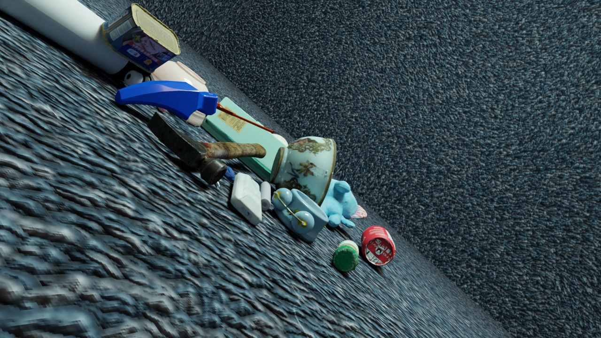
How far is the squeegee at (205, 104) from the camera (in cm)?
63.8
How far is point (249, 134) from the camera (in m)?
0.865
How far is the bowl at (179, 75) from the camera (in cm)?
84.3
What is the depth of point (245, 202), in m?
0.605
